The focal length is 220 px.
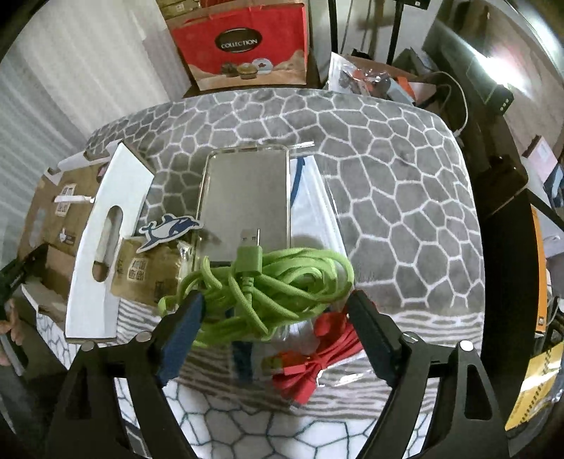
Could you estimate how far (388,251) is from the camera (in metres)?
0.154

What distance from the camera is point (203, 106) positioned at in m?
0.232

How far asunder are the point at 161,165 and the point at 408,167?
0.843 feet

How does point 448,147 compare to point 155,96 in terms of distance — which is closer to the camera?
point 448,147

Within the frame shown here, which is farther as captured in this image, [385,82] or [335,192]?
[385,82]

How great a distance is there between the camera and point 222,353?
14.0 centimetres

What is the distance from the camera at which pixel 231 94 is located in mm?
233

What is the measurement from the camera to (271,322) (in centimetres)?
11.6

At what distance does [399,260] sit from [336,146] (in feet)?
0.387

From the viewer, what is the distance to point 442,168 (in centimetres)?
17.3

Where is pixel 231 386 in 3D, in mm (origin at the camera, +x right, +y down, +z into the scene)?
(-34, 112, 130)

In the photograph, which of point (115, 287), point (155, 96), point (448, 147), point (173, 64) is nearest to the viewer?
point (115, 287)

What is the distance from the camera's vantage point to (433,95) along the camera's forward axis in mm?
401

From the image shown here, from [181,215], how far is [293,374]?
15.7 centimetres

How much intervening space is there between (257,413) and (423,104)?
0.684m

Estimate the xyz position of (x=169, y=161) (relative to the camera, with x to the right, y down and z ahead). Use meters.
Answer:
(-0.117, -0.079, 0.208)

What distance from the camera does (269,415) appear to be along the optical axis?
0.119 metres
